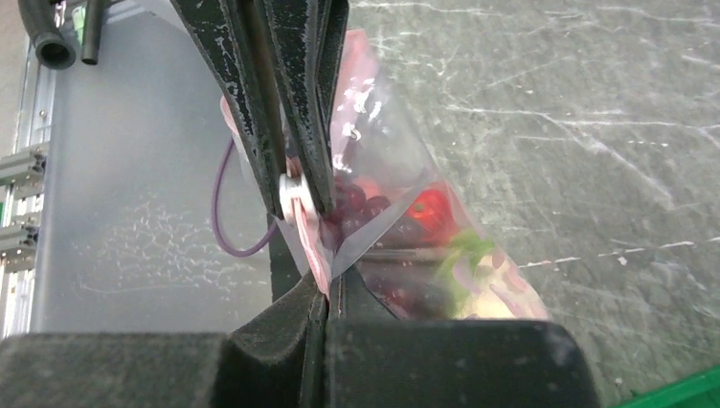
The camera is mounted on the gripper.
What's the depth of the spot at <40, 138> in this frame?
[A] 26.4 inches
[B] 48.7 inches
[A] 26.4 inches
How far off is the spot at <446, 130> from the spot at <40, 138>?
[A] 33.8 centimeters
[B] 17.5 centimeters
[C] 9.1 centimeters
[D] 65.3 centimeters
[D] 65.3 centimeters
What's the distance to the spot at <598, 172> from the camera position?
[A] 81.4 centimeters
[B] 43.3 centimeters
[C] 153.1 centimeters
[B] 43.3 centimeters
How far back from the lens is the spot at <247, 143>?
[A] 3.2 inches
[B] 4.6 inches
[B] 4.6 inches
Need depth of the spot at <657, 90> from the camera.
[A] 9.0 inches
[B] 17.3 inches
[B] 17.3 inches
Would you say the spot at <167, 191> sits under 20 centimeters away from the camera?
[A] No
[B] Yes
[A] No
